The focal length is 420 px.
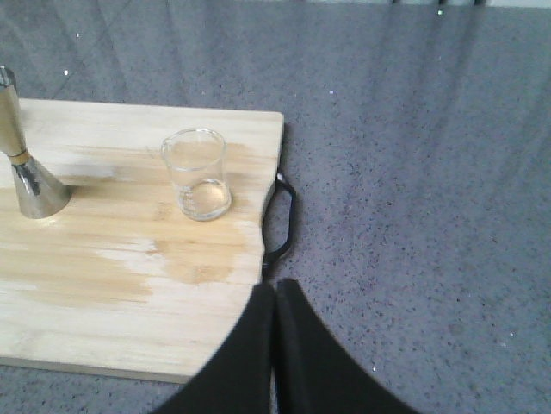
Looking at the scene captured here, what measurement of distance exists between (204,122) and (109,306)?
8.46 inches

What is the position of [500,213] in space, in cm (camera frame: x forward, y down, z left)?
(37.0, 1.3, -19.3)

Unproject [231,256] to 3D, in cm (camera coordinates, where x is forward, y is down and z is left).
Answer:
(32.3, 4.5, 3.7)

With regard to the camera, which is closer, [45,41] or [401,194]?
[401,194]

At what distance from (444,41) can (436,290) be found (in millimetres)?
403

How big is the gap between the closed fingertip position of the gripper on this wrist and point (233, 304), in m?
0.185

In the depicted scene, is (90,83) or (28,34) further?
(28,34)

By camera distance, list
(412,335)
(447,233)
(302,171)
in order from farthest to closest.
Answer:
1. (302,171)
2. (447,233)
3. (412,335)

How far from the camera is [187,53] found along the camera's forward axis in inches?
22.65

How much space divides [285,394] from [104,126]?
0.416 m

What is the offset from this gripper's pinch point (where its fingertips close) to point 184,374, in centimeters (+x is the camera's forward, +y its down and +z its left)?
(14.5, 7.7, 5.9)

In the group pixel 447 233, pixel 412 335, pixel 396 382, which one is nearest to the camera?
pixel 396 382

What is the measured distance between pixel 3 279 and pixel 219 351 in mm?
302

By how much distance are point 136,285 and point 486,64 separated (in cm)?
49.6

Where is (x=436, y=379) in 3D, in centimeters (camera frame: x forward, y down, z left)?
(27.3, 11.7, -10.1)

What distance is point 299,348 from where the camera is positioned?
8.1 cm

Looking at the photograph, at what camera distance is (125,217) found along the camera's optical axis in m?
0.352

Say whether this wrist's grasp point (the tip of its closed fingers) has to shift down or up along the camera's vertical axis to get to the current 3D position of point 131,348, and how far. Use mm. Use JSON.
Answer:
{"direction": "down", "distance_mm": 65}

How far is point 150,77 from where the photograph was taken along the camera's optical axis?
536 mm

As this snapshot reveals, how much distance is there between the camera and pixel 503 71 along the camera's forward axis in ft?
1.741

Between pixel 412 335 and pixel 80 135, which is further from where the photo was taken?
pixel 80 135

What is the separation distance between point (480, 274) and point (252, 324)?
28.9cm

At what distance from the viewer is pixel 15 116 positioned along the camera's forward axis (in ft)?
0.973

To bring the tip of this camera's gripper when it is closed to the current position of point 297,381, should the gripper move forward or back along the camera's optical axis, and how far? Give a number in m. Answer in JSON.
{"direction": "back", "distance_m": 0.046}

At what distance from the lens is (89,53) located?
1.893ft

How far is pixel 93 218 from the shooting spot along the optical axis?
352 millimetres

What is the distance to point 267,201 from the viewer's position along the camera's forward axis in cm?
37.4
